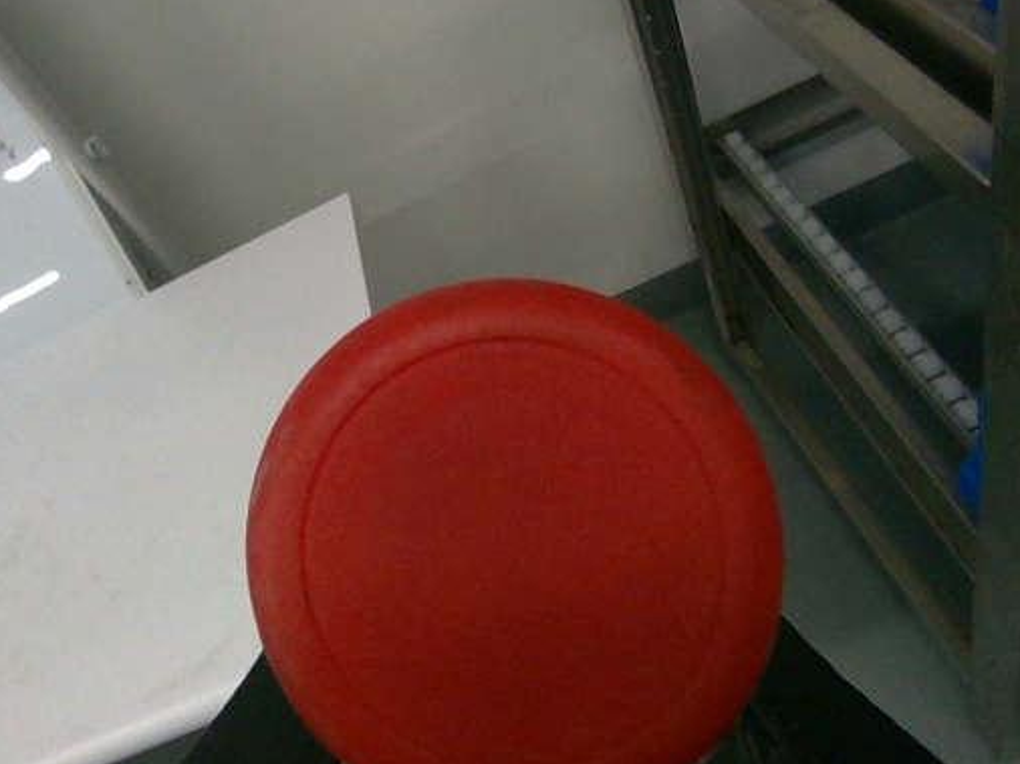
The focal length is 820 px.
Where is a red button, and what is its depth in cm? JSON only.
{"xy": [519, 523], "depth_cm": 6.4}
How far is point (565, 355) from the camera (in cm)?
6.4
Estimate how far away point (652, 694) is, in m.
0.062
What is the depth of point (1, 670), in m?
0.552
